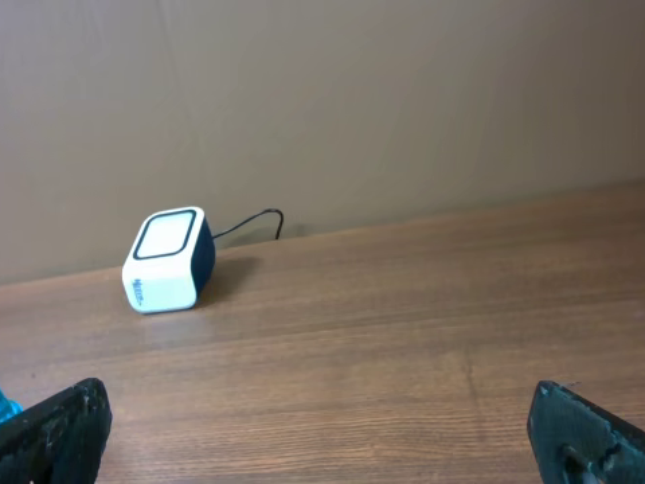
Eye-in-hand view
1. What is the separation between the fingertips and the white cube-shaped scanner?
~443 millimeters
